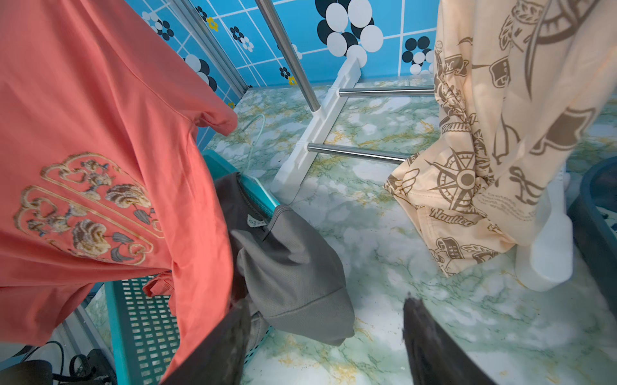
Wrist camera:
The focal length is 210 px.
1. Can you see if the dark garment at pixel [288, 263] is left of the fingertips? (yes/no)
yes
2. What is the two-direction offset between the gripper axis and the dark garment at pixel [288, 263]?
3.3cm to the left; 7.0cm down
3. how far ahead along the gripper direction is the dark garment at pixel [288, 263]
9.6cm
